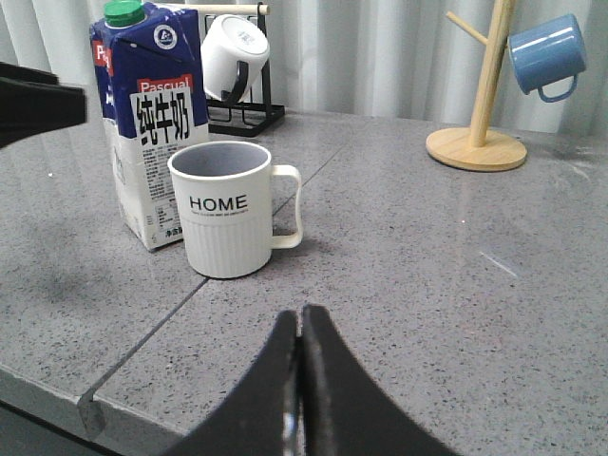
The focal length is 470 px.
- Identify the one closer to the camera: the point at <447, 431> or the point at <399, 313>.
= point at <447, 431>
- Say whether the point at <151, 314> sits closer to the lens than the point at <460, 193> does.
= yep
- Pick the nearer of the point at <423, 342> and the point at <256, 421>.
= point at <256, 421>
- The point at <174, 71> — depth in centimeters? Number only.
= 37.6
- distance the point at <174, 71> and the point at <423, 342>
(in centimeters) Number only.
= 28.1
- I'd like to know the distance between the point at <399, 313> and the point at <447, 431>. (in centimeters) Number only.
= 10.0
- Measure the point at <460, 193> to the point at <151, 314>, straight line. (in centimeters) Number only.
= 35.4
